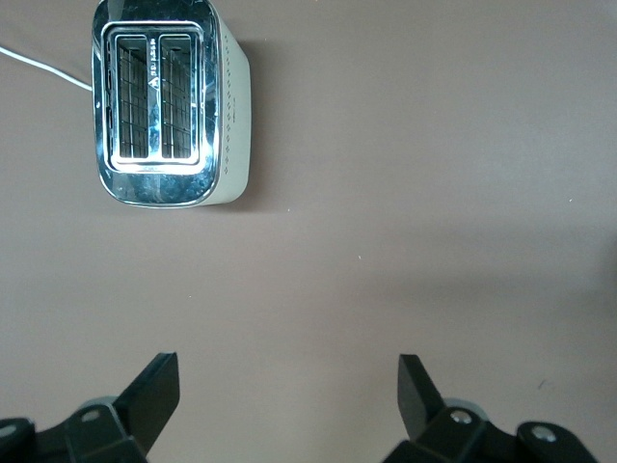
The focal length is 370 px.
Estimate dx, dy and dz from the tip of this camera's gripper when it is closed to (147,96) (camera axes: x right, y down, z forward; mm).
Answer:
(-183, -226, 275)

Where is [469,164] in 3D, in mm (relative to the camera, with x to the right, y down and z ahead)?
(250, -112, 588)

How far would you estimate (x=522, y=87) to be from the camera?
570mm

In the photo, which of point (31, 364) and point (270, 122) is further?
point (31, 364)

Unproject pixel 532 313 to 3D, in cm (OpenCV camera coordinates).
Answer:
(36.3, 12.7, 60.9)

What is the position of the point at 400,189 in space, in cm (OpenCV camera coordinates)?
(14.3, -7.4, 59.9)

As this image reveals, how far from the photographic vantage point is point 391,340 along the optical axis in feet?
2.06

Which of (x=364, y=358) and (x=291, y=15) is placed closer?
(x=291, y=15)

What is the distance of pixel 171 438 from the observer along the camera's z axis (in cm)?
67.7

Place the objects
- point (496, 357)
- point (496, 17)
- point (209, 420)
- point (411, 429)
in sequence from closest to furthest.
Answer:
1. point (411, 429)
2. point (496, 17)
3. point (496, 357)
4. point (209, 420)

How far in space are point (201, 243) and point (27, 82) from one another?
393 mm

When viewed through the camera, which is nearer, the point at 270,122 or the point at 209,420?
the point at 270,122

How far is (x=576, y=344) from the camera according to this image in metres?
0.61

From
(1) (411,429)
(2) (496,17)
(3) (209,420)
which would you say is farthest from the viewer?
(3) (209,420)

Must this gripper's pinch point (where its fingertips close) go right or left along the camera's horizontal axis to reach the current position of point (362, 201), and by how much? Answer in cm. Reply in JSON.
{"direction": "right", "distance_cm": 9.3}

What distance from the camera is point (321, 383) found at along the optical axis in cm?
64.7

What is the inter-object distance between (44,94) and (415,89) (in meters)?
0.61

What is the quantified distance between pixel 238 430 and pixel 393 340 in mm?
323

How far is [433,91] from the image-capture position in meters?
0.58

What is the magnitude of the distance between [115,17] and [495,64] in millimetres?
527

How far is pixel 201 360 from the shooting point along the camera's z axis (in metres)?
0.66

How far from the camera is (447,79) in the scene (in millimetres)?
575

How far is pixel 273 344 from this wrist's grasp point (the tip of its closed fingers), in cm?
49.9

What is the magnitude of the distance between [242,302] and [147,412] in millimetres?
520

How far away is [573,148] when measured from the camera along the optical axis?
1.887 feet

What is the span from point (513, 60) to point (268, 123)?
1.279 feet

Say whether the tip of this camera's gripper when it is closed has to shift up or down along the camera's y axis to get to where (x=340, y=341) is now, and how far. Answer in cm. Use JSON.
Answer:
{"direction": "down", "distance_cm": 11.8}
